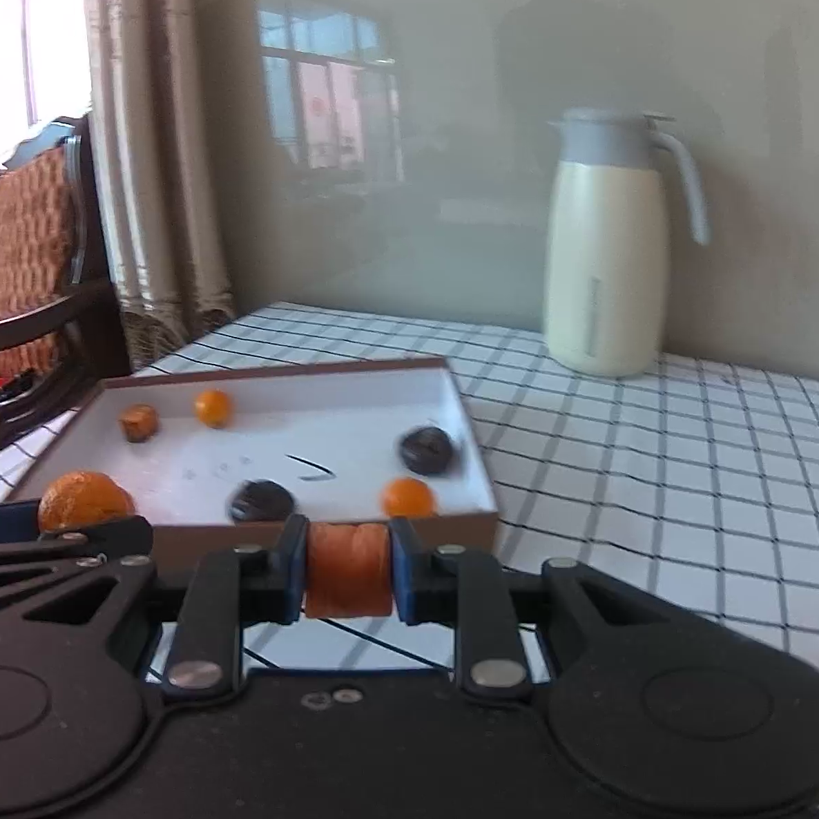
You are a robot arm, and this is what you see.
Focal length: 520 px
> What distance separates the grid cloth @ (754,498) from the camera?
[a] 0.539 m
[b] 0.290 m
[b]
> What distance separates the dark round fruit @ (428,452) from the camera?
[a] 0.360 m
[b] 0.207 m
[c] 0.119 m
[a]
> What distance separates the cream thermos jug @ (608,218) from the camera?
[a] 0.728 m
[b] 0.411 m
[b]
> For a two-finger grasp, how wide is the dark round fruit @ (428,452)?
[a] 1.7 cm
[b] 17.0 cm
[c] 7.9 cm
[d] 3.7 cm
[d]
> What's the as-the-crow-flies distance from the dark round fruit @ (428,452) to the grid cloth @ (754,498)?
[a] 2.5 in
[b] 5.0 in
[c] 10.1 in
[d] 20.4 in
[c]
